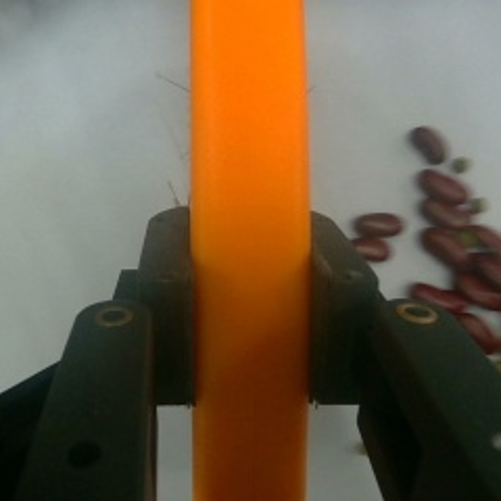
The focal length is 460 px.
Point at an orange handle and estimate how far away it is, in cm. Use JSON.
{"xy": [251, 245], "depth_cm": 6.9}
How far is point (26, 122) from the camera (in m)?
0.182
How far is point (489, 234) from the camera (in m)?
0.142
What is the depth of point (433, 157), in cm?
14.7
